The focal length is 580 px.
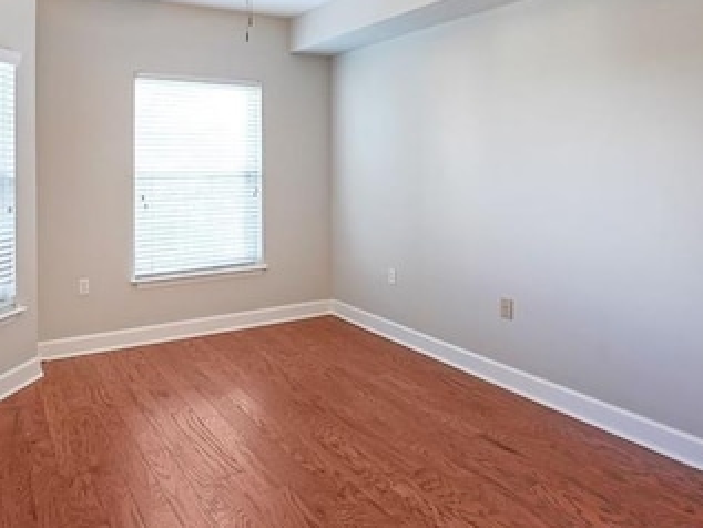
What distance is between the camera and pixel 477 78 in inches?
147

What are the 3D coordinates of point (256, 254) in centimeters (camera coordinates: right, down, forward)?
(-83, -10, 488)

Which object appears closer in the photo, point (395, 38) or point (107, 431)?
point (107, 431)

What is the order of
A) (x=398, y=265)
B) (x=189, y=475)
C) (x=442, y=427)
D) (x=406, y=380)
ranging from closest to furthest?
(x=189, y=475)
(x=442, y=427)
(x=406, y=380)
(x=398, y=265)

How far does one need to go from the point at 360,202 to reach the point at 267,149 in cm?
91

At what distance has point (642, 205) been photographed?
2.98 meters

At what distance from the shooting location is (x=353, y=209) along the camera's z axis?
196 inches

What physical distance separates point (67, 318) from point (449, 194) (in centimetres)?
282

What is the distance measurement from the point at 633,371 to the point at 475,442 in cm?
87

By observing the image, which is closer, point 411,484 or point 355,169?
point 411,484

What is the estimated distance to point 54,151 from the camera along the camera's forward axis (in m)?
3.78

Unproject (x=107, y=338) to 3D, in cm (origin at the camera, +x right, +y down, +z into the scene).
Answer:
(-180, 53, 416)

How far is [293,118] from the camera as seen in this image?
4.89 m

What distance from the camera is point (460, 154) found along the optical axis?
154 inches

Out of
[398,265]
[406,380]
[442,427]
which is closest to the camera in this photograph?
[442,427]

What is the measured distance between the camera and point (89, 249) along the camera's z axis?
403 centimetres

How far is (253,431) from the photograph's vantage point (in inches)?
118

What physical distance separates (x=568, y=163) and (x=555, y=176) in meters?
0.11

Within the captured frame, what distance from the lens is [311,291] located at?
524cm

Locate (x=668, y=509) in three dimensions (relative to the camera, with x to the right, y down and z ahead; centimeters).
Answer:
(124, 95, 251)

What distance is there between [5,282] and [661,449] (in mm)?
3577

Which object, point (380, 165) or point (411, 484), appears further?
point (380, 165)

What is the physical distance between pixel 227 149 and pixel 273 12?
116 cm
